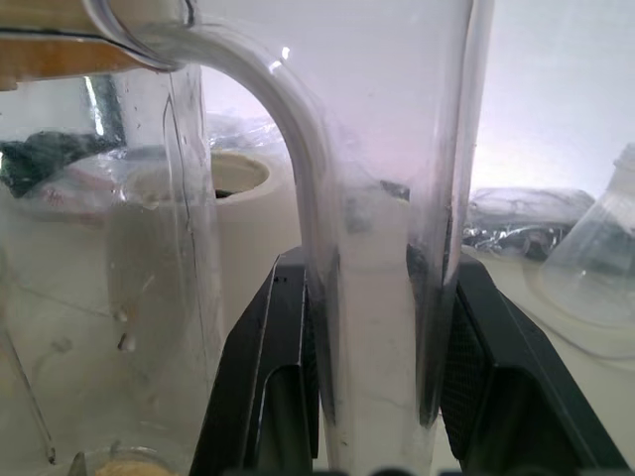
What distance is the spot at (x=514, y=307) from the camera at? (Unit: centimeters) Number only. 6.7
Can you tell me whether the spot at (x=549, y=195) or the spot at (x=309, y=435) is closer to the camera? spot at (x=309, y=435)
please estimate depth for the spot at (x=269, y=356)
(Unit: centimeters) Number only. 6.0
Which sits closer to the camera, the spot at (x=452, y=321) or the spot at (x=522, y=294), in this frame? spot at (x=452, y=321)
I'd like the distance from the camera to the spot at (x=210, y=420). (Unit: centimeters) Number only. 5.8
